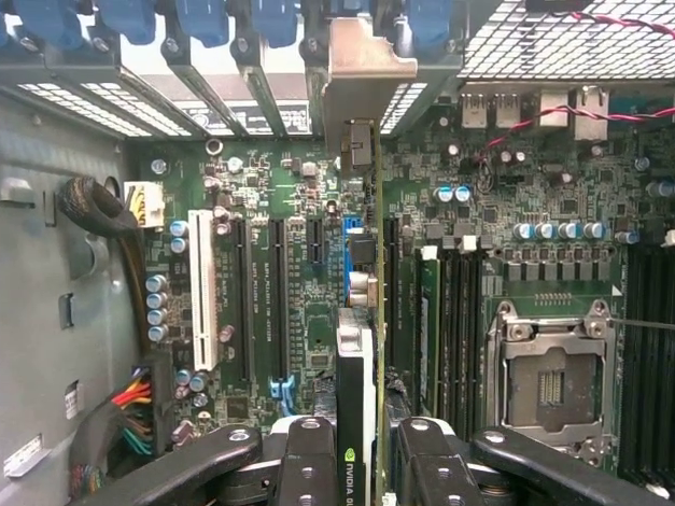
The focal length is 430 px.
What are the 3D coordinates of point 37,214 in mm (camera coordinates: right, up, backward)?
(-114, 15, -160)

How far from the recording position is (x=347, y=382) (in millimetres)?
122

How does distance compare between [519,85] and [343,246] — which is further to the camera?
[343,246]

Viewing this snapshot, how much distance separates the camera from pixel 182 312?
23.6 centimetres

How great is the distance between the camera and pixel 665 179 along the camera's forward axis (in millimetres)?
239

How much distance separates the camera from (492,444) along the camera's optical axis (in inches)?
3.76

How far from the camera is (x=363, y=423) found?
0.121 m

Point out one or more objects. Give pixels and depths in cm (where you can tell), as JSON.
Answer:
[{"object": "gpu", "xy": [359, 352]}, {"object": "motherboard", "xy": [271, 266], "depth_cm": 23.5}]

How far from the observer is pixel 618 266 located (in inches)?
9.55

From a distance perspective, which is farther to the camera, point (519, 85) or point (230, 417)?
point (230, 417)

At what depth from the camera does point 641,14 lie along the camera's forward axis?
13.3cm

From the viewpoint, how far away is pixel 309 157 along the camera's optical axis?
234mm

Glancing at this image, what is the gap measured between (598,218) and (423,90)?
15.4 centimetres

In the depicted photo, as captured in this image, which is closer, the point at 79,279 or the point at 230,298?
the point at 79,279

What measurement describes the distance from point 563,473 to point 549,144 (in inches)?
7.70

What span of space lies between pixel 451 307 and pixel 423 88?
13.3 centimetres

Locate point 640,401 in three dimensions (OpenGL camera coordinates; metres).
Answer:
(0.179, -0.088, -0.247)

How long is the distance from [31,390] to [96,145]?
111 millimetres
